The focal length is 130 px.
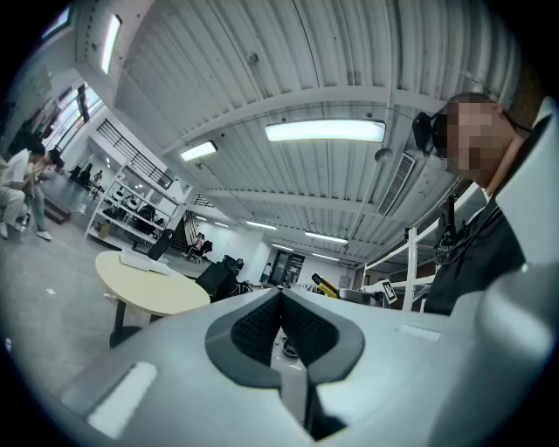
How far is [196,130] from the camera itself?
5.910ft

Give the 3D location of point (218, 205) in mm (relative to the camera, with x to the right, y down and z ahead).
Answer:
(-2493, -751, 5098)

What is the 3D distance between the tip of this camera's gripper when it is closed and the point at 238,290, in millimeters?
2273

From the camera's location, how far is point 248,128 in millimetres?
1776

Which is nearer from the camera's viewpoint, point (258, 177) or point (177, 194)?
point (258, 177)

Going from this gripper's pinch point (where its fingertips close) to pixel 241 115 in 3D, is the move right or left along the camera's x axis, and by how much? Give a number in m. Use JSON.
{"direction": "left", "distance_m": 0.500}

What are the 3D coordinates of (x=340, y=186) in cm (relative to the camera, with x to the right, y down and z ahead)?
(111.1, -69.2, 225.7)

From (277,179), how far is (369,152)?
180.9 cm

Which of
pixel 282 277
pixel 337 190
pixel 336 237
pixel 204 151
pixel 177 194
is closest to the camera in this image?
pixel 204 151

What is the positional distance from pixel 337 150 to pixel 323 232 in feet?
10.556

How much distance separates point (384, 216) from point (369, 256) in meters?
3.702

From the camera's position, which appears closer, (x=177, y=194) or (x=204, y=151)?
(x=204, y=151)

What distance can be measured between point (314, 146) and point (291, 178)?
2.961 feet

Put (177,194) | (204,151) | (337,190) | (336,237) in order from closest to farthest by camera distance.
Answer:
1. (204,151)
2. (337,190)
3. (336,237)
4. (177,194)

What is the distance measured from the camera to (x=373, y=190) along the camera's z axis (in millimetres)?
2054

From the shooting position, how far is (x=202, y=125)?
5.938 feet

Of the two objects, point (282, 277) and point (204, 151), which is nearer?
point (204, 151)

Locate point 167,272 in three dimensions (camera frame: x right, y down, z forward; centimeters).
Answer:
(-114.7, 50.1, 106.3)

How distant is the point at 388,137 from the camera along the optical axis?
3.841 ft

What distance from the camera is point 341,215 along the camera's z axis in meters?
3.085

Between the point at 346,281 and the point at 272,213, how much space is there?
183.48 inches

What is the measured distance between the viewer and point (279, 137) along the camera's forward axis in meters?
1.380

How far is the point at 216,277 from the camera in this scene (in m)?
1.743

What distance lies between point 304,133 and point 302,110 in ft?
1.370

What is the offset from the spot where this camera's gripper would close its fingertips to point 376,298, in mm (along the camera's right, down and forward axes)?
(234, 134, 153)

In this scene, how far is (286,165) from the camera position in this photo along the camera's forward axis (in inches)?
89.23

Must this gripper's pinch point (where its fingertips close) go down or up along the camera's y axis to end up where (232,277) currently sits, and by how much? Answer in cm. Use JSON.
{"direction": "down", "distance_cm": 74.2}
